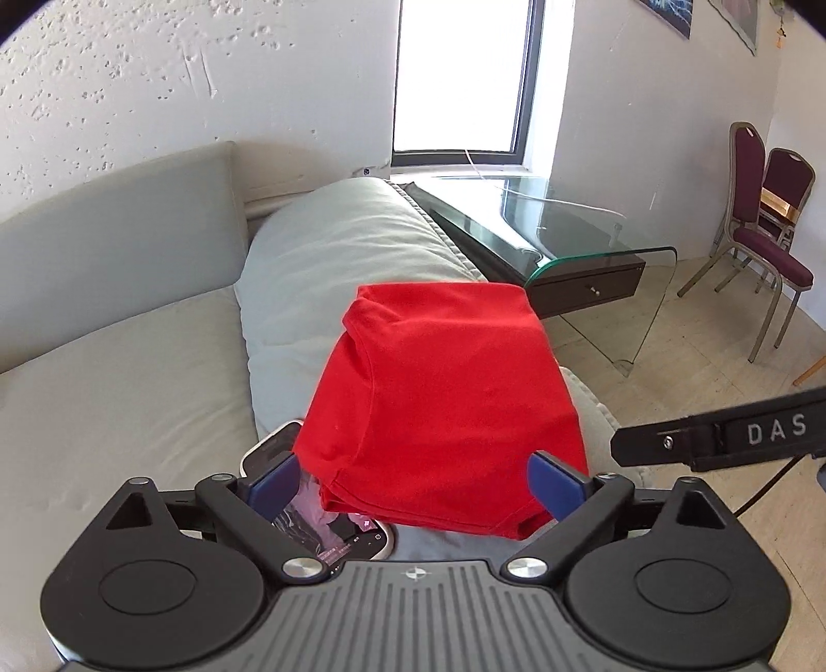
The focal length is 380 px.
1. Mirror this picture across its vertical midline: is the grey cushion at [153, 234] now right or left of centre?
right
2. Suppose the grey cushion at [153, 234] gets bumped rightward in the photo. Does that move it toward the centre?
yes
